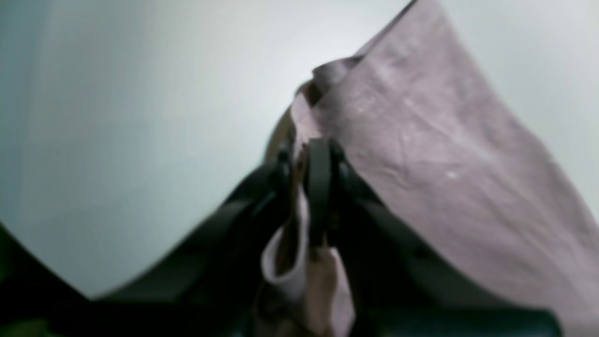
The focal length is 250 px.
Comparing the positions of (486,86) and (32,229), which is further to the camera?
(486,86)

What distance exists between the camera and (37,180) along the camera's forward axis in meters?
0.109

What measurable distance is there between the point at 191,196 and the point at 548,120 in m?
0.230

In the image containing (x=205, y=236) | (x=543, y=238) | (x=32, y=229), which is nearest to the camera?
(x=205, y=236)

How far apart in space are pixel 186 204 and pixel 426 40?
17.0 centimetres

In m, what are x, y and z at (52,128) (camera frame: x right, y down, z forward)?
(-0.114, -0.019, 0.113)

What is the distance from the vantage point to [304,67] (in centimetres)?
14.1

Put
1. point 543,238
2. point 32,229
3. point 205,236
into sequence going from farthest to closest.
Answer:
point 543,238, point 32,229, point 205,236

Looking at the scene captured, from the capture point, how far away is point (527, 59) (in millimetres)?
174

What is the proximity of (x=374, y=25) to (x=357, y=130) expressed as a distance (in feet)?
0.231

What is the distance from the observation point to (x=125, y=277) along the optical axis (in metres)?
0.111

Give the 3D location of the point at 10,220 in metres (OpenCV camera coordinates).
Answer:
(-0.125, 0.021, 0.105)

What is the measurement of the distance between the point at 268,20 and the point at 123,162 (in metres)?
0.105

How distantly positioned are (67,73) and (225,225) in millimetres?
118

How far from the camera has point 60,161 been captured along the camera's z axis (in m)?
0.112

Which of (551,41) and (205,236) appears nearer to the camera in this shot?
(205,236)

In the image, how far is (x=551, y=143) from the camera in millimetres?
168

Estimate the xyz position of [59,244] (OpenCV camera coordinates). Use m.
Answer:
(-0.106, 0.032, 0.108)

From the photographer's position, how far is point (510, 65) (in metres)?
0.170

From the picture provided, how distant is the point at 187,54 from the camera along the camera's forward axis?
0.130 m

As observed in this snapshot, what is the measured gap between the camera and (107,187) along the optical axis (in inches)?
4.51

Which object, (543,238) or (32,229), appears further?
(543,238)
